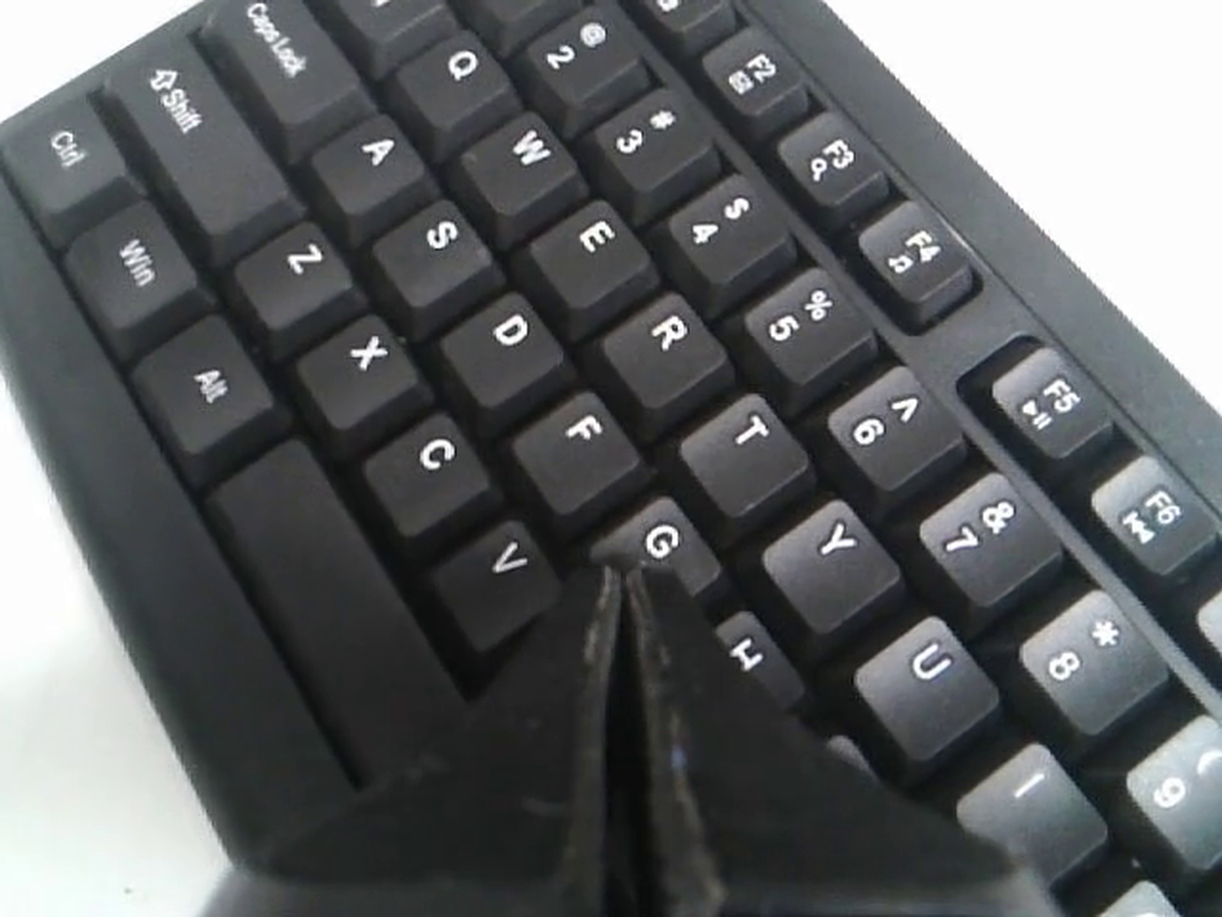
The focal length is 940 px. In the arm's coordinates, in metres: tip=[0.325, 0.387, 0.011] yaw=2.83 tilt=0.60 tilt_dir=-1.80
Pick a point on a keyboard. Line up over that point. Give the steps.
Keyboard: pixel (575, 268)
Going straight down, the gripper lands at: (622, 684)
Offset right in the picture ≈ -0.008 m
Offset up in the picture ≈ 0.060 m
Picture right, in the arm's axes = (cos(yaw), sin(yaw)) = (cos(2.83), sin(2.83)) = (-0.952, 0.307)
Picture up, in the arm's axes = (-sin(yaw), cos(yaw)) = (-0.307, -0.952)
Move = offset right × picture right + offset up × picture up = -0.008 × (-0.952, 0.307) + 0.060 × (-0.307, -0.952) = (-0.011, -0.060) m
Target = tip + move = (0.325, 0.387) + (-0.011, -0.060) = (0.314, 0.327) m
Length of the move = √((-0.011)² + (-0.060)²) = 0.061 m
Lined up already (within 0.02 m)? 0.061 ≥ 0.02, so no
